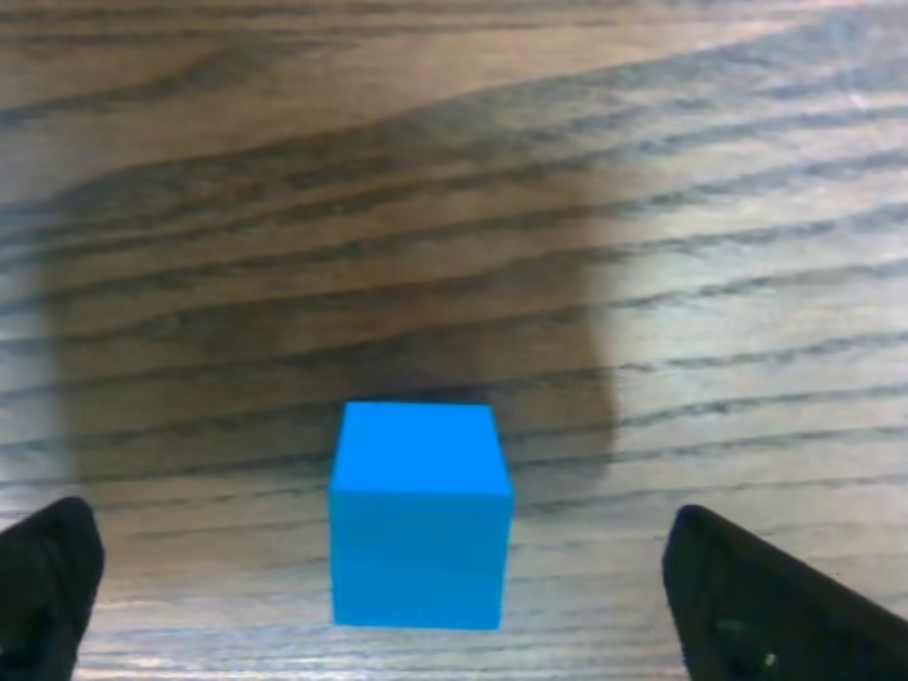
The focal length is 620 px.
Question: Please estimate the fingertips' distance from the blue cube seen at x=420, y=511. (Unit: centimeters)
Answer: 1.9

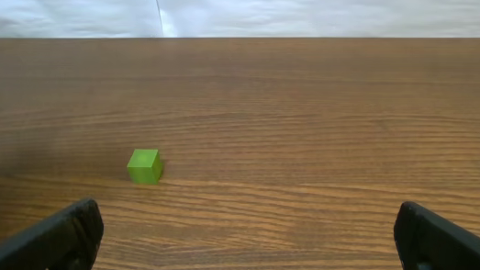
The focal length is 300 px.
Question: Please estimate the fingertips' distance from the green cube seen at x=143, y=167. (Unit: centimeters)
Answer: 24.1

